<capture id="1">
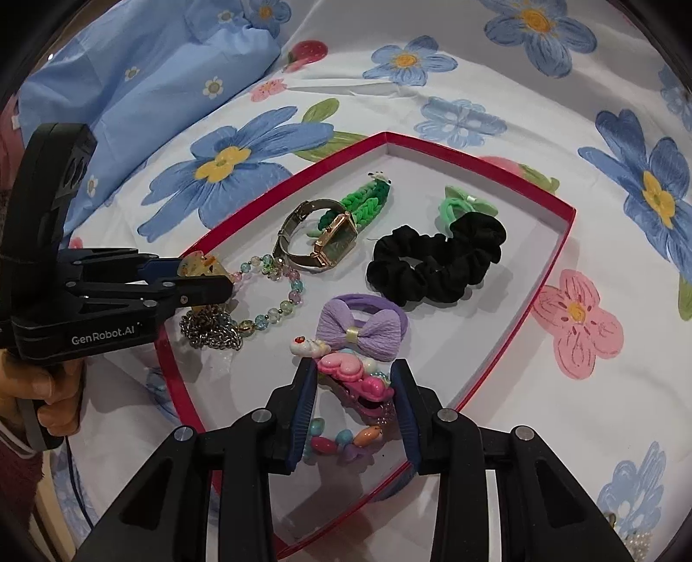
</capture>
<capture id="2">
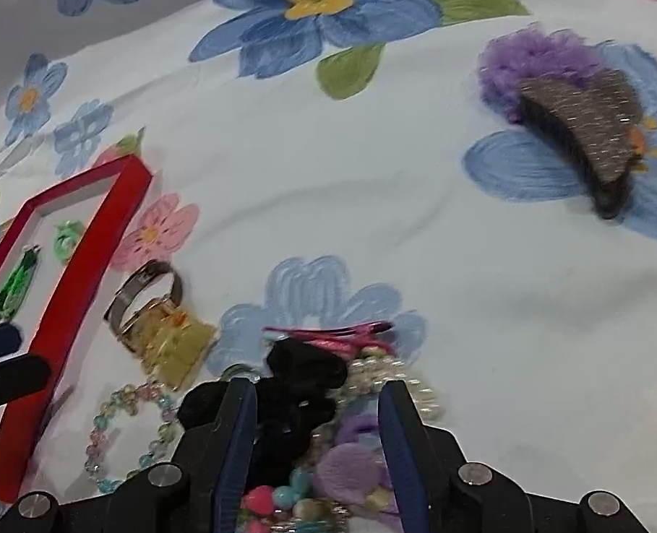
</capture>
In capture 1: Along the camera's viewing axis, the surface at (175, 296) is 4.9 in out.
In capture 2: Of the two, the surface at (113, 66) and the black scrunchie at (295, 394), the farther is the surface at (113, 66).
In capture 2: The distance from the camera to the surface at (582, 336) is 6.2 in.
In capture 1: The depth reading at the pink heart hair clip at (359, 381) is 4.6 in.
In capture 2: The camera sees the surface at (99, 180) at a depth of 14.6 in.
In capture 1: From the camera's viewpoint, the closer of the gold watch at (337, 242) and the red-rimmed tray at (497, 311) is the red-rimmed tray.
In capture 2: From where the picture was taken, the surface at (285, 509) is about 6.0 in away.
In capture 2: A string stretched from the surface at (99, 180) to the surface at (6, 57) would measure 13.9 in.
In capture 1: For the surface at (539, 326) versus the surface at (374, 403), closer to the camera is the surface at (374, 403).
